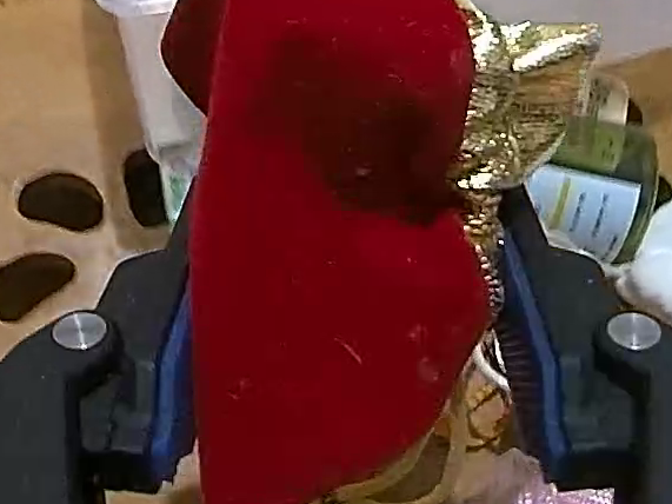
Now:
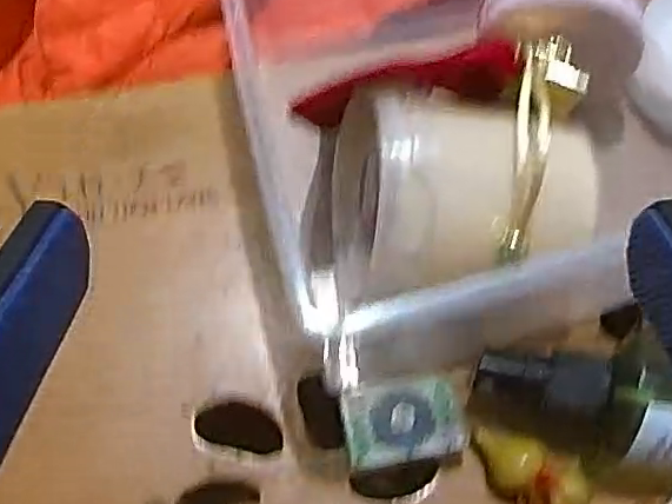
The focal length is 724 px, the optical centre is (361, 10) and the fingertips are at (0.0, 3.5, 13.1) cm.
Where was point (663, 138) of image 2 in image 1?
out of view
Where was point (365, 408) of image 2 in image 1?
[185, 164]
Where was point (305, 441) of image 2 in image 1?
[126, 215]
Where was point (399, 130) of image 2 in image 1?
out of view
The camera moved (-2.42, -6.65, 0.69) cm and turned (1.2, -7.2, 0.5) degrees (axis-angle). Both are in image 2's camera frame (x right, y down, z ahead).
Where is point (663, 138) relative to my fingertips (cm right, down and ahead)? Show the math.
In image 1: out of view, so can't triangulate
Depth ≈ 26.9 cm
Right of the camera ≈ 12.1 cm
Down from the camera ≈ 5.1 cm
Offset = (right, down, depth) − fingertips = (12.1, 5.1, 26.9) − (0.0, 3.5, 13.1) = (12.1, 1.6, 13.8) cm
Between the fingers? no
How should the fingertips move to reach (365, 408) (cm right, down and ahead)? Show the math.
In image 1: (185, 164)
Lens distortion: too large to triangulate
Depth ≈ 18.4 cm
Right of the camera ≈ 0.1 cm
Down from the camera ≈ 11.3 cm
Offset = (right, down, depth) − fingertips = (0.1, 11.3, 18.4) − (0.0, 3.5, 13.1) = (0.1, 7.8, 5.3) cm
Between the fingers? no
